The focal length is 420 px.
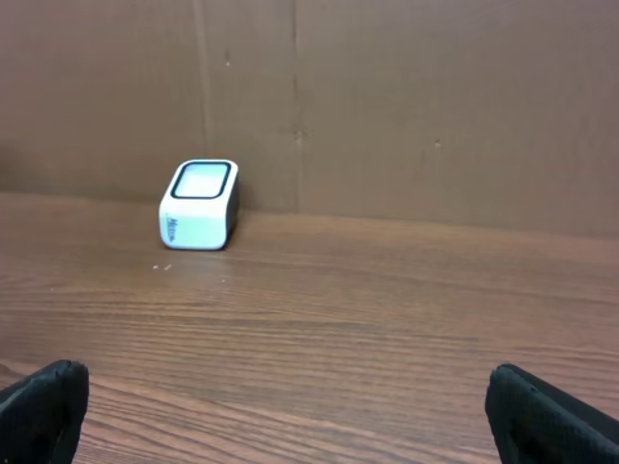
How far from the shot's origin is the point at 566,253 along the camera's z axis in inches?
20.86

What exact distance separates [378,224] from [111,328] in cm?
37.6

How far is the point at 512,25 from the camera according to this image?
0.494m

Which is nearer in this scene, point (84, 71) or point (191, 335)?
point (191, 335)

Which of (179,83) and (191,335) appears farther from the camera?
(179,83)

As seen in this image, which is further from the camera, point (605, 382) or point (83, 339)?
point (83, 339)

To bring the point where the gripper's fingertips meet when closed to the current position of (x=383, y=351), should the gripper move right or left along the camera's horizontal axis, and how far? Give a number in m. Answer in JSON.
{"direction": "right", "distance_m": 0.070}

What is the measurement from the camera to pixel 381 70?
1.791 feet

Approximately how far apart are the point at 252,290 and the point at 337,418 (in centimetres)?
18.8

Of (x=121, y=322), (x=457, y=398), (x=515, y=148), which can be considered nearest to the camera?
(x=457, y=398)

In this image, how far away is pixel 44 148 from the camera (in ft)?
2.397

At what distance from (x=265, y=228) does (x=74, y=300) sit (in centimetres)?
26.3

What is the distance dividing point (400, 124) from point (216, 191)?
10.35 inches

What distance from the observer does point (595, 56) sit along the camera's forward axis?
0.489 meters

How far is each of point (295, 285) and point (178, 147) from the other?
0.337 m

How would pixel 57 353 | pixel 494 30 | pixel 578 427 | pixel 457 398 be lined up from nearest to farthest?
pixel 578 427, pixel 457 398, pixel 57 353, pixel 494 30

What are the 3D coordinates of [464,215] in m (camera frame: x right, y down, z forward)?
(0.219, -0.023, 0.601)

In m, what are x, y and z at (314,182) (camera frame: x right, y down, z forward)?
(0.006, -0.075, 0.634)

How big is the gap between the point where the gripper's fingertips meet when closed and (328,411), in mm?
242

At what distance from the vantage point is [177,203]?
53.3 cm

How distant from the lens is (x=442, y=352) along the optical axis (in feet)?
1.216

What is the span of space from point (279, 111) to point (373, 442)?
453 mm

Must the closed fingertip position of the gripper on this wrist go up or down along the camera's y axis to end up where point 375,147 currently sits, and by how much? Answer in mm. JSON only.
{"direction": "up", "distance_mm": 152}

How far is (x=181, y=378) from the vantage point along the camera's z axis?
0.343 metres

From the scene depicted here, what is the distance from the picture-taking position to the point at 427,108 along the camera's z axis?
55.3 centimetres

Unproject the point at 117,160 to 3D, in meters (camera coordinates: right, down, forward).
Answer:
(-0.330, -0.123, 0.702)

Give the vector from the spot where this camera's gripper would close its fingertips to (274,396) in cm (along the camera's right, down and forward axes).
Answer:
(-2.3, 9.4, 23.2)
